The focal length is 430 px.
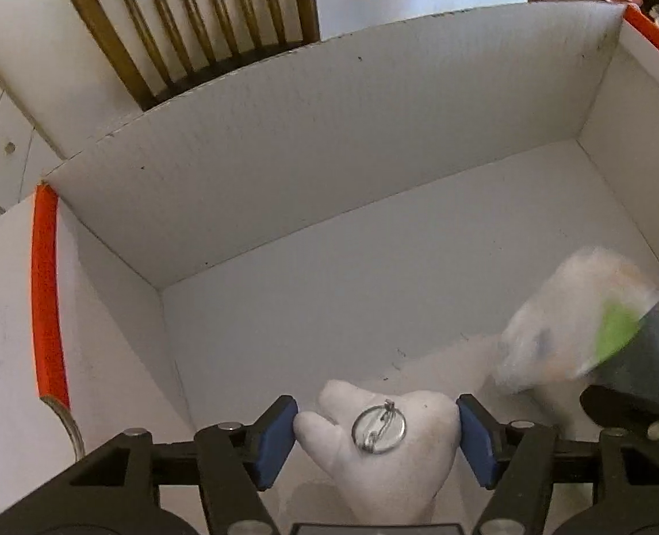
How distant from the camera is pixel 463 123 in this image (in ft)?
0.64

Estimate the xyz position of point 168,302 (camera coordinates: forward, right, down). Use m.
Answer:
(0.220, -0.087, 0.018)

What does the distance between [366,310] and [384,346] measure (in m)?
0.02

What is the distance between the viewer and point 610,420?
124 mm

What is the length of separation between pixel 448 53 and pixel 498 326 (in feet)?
0.41

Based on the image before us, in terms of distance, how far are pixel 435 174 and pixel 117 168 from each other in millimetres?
158

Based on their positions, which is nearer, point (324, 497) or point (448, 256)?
point (324, 497)

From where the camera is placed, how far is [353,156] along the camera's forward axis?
0.19 m

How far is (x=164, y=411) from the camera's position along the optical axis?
0.544ft

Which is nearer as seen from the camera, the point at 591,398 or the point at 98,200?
the point at 591,398

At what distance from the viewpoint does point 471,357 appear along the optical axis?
0.608 ft

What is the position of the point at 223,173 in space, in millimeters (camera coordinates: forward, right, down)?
(173, -44, -39)

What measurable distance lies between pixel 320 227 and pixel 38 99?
92.2 centimetres

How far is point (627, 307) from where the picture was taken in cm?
12.3

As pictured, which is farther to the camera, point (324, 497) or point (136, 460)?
point (324, 497)

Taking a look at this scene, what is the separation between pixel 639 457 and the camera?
6.7 cm

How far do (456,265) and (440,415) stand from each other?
0.336 ft

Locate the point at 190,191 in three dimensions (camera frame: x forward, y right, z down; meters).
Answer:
(0.173, -0.059, -0.032)

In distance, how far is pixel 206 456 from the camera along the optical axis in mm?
83

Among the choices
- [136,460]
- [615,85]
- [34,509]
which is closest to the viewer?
[34,509]

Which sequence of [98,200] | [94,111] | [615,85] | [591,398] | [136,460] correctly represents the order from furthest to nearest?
[94,111] → [615,85] → [98,200] → [591,398] → [136,460]

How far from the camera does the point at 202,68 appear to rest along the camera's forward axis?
846mm

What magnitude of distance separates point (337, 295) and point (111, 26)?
788 millimetres
